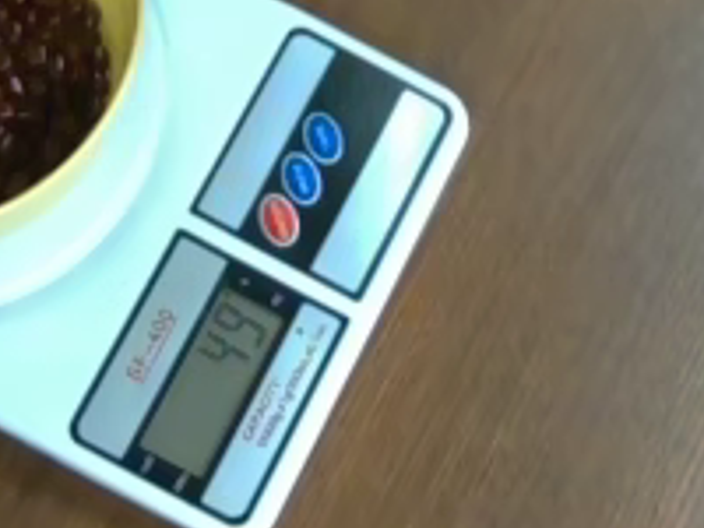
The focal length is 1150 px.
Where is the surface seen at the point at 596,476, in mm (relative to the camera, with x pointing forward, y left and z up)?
(341, -70, -63)

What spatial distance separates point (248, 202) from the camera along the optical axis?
33.5 cm

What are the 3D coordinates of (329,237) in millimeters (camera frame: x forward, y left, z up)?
(338, 8, 7)

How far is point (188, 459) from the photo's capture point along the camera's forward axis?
312 millimetres

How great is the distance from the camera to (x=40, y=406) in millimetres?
308

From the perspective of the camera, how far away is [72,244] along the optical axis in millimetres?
311

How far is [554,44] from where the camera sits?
383mm

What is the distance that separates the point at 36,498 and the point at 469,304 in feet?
0.465

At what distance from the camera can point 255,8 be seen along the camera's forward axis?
352 millimetres

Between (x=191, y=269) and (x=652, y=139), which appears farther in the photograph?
(x=652, y=139)

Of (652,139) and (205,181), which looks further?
(652,139)

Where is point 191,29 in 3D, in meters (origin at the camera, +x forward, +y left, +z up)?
(0.348, 0.049, 0.070)

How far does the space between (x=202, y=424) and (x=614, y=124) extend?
0.163 m

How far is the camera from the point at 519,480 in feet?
1.109

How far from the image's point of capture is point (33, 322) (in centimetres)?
31.4

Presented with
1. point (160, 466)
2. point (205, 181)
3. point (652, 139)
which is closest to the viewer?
point (160, 466)

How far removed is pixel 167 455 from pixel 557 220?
142 mm

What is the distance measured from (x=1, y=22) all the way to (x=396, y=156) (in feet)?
0.395

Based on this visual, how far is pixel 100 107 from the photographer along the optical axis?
0.314m

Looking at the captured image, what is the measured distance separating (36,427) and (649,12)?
0.236 meters

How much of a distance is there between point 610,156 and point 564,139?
1.5 cm

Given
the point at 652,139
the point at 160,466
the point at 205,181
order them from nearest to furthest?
the point at 160,466 < the point at 205,181 < the point at 652,139
